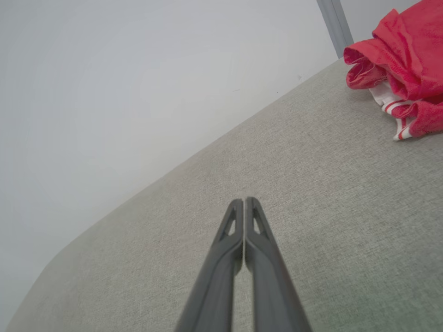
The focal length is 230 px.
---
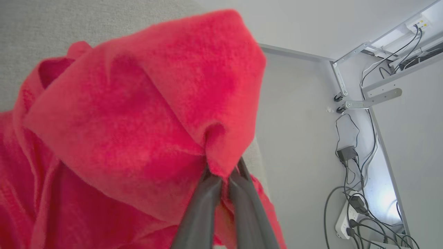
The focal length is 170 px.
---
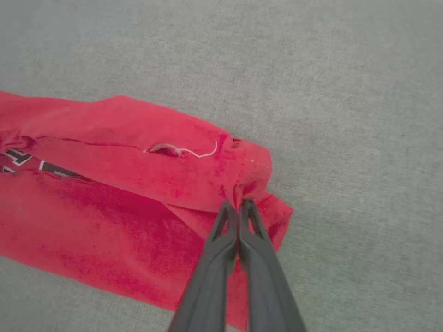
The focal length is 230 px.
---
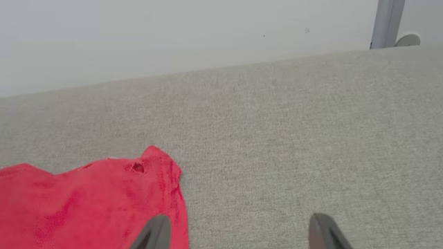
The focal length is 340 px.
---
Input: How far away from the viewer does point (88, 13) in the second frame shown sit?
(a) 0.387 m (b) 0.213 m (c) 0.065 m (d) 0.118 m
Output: b
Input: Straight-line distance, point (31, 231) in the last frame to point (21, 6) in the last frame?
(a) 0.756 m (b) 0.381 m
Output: b
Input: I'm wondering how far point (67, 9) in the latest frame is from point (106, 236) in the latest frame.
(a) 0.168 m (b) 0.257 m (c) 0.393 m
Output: c
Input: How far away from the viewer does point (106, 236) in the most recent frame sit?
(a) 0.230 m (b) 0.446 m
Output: a
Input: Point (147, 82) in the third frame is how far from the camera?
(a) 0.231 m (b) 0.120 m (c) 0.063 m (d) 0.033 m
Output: a
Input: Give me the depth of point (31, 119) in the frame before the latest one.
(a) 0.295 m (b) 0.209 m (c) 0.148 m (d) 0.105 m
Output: b
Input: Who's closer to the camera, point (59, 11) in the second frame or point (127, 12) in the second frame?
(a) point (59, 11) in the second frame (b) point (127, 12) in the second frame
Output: a
